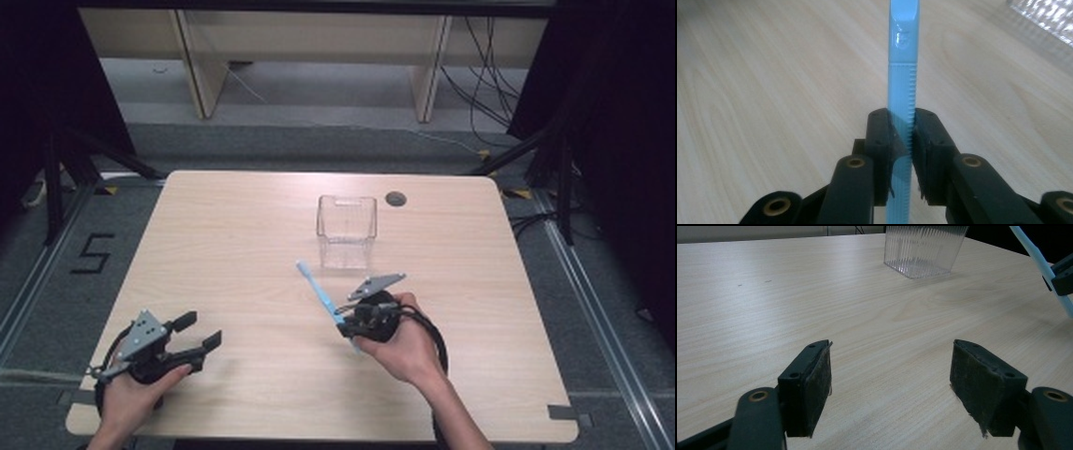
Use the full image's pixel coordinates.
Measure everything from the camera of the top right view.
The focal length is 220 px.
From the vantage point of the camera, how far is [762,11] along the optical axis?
0.260 meters

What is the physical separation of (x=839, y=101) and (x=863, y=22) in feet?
0.308

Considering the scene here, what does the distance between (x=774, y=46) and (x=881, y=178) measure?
0.214 m

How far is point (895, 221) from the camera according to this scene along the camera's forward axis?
115mm

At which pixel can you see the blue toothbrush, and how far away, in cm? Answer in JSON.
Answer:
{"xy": [901, 99], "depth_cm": 9.3}

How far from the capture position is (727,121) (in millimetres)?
213

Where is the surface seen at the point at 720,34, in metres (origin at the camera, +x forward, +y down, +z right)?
(0.260, -0.090, -0.177)

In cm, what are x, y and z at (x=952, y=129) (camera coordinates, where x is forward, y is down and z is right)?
(17.4, 1.3, 6.1)

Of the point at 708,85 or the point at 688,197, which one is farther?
the point at 708,85

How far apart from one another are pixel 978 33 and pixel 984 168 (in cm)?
17.5

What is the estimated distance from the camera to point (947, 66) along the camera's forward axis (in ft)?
0.639

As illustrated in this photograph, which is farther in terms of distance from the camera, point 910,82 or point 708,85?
point 708,85

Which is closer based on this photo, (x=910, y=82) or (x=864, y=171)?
(x=864, y=171)

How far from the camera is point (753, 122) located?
20.8 centimetres

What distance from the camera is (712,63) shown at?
0.244m

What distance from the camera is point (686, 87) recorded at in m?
0.237

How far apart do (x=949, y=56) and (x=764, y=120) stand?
178 millimetres

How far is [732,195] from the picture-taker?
7.29 inches
